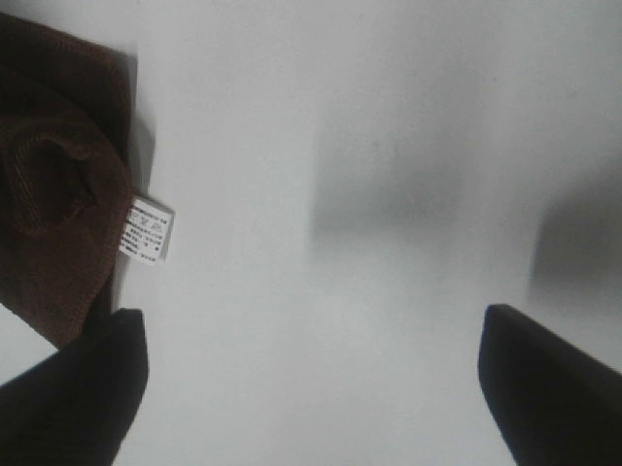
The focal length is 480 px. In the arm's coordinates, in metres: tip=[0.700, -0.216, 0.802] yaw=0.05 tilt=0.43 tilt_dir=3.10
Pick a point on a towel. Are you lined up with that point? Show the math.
Towel: pixel (58, 194)
Where the gripper would land: (379, 253)
Gap right in the picture ≈ -0.142 m
Gap up in the picture ≈ 0.006 m
Picture right, in the arm's axes = (cos(yaw), sin(yaw)) = (cos(0.05), sin(0.05)) = (0.999, 0.050)
Picture up, in the arm's axes = (-sin(yaw), cos(yaw)) = (-0.050, 0.999)
Move = gap right × picture right + gap up × picture up = -0.142 × (0.999, 0.050) + 0.006 × (-0.050, 0.999) = (-0.142, -0.001) m
Target = tip + move = (0.700, -0.216) + (-0.142, -0.001) = (0.558, -0.217) m
Distance to move = √((-0.142)² + (-0.001)²) = 0.142 m
Lined up (within 0.02 m)? 0.142 ≥ 0.02, so no
